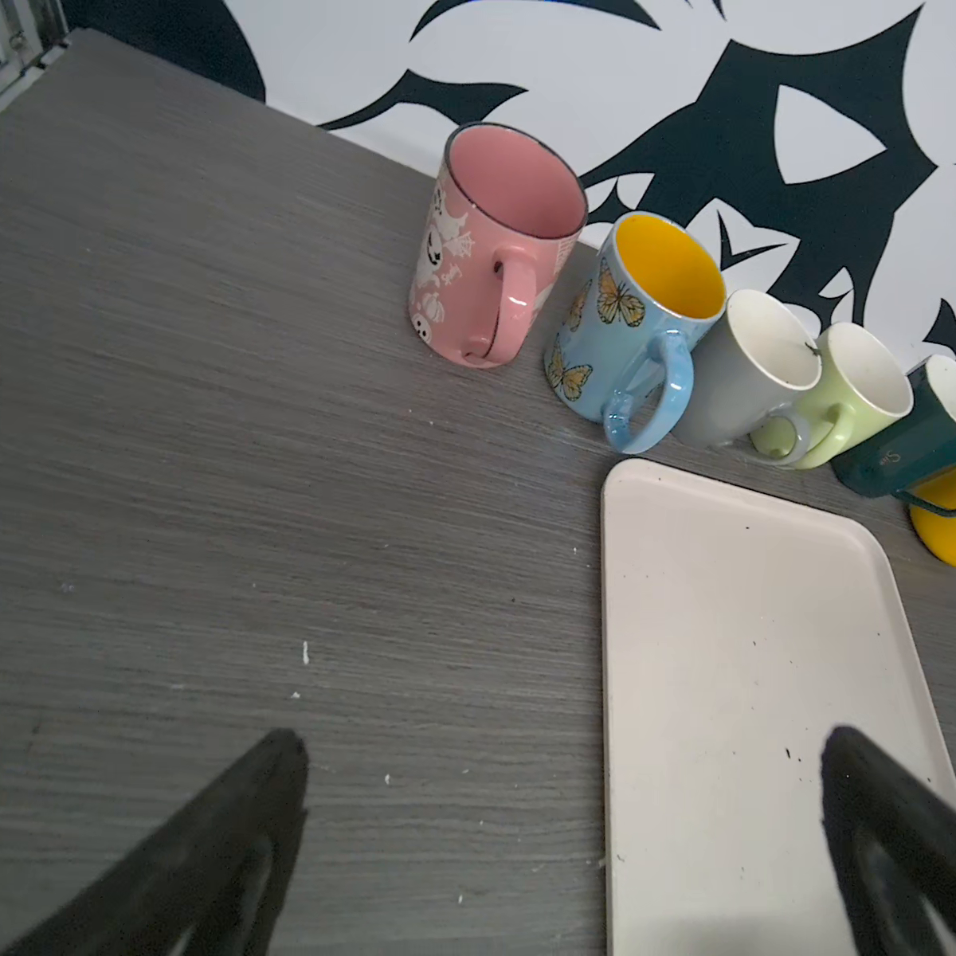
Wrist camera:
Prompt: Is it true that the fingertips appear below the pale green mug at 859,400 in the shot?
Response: yes

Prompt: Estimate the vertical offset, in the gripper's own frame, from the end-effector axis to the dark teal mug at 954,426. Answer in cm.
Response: 7.3 down

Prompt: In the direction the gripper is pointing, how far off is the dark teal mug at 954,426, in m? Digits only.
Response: 0.307

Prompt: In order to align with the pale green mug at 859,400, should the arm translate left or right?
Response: right

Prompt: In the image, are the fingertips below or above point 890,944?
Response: above

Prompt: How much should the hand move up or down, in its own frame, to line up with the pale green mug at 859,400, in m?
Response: 0.048 down

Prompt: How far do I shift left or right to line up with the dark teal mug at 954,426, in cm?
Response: 30.2 to the right

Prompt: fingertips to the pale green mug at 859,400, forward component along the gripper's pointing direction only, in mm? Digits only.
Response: 294

